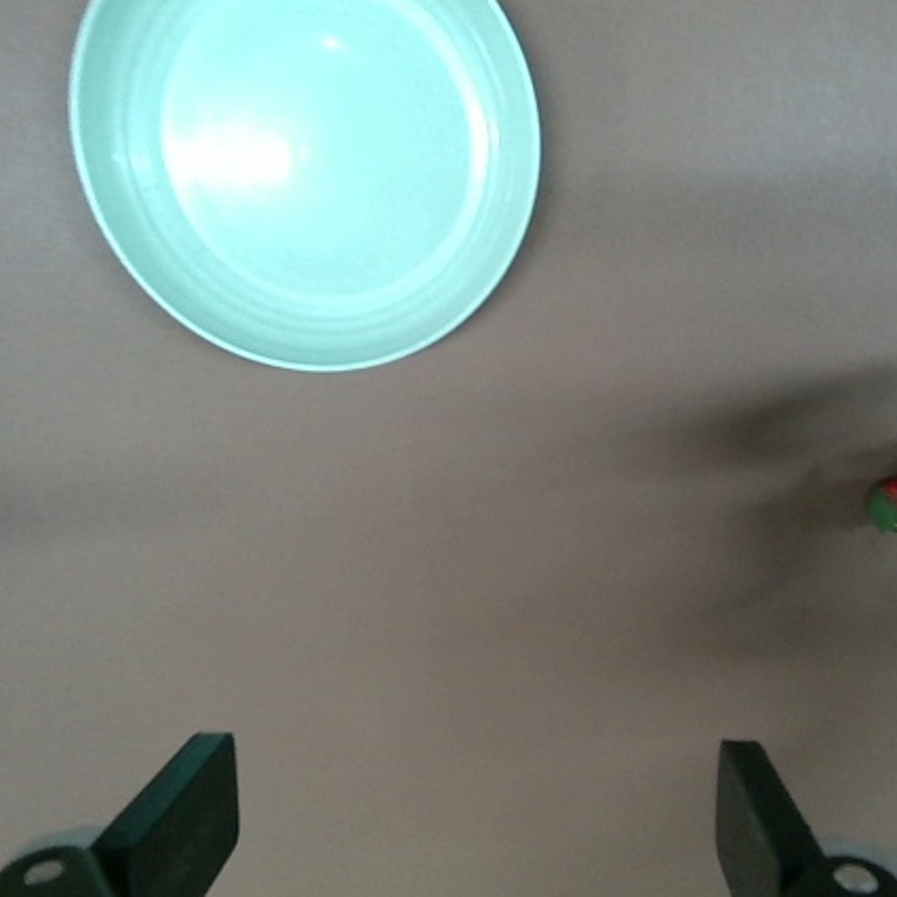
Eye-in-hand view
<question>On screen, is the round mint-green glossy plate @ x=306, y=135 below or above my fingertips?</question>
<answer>above</answer>
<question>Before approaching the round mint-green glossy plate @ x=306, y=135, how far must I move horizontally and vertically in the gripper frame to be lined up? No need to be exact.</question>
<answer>left by 9 cm, up by 20 cm</answer>
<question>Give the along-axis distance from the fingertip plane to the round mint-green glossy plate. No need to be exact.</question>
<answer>22 cm</answer>
